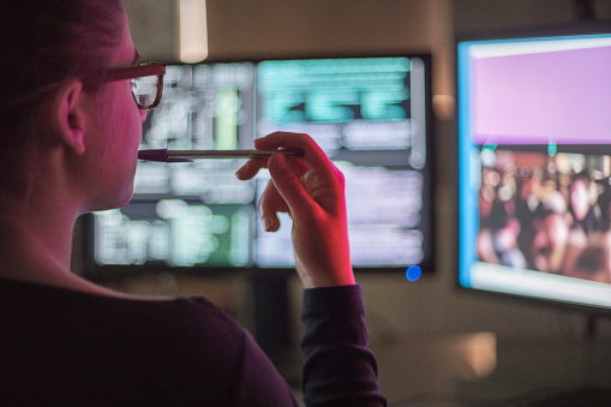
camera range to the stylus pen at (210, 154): 0.834 m
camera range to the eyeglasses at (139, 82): 0.799 m
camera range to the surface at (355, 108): 1.180 m
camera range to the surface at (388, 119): 1.179 m
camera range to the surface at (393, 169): 1.180 m
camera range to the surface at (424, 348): 1.238 m
